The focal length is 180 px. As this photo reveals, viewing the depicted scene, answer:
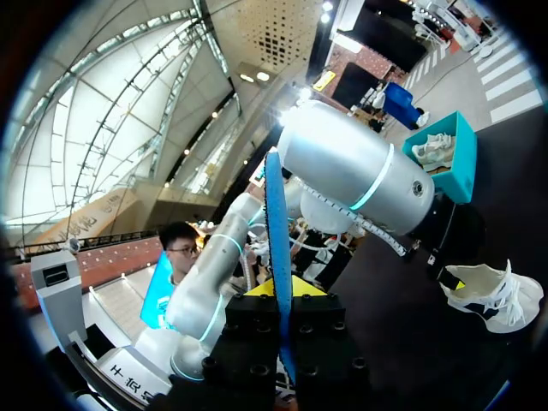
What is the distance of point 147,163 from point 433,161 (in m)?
5.724

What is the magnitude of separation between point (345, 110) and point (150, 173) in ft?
22.352

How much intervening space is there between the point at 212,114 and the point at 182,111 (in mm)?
1503

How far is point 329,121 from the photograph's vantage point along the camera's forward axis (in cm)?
16.7

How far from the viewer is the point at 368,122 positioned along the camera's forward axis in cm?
439.0

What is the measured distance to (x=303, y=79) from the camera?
17.812 ft

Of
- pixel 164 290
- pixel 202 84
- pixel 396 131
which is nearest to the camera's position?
pixel 164 290

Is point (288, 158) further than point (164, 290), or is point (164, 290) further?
point (164, 290)

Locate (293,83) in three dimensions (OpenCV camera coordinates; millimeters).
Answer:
(272, -4827, 5615)

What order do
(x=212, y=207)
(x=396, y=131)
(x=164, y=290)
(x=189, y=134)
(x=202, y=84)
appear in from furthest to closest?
(x=212, y=207), (x=189, y=134), (x=202, y=84), (x=396, y=131), (x=164, y=290)

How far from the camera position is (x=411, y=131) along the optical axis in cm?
250.4

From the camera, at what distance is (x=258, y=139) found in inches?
275.66

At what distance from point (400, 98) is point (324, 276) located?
2946mm

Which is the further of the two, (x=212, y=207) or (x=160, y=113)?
(x=212, y=207)

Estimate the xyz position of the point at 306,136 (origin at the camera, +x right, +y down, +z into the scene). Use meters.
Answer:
(0.021, -0.075, 0.170)

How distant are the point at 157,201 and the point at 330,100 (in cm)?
691.5

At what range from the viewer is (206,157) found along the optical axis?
6156 millimetres

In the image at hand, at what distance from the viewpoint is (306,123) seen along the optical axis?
0.168 metres

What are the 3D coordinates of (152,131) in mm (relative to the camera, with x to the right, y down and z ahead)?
(-3533, -2103, 3473)

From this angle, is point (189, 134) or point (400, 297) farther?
point (189, 134)

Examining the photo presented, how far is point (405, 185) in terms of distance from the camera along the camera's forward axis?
161mm

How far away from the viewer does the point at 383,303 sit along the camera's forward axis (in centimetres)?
48.8

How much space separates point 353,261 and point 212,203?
7650 millimetres
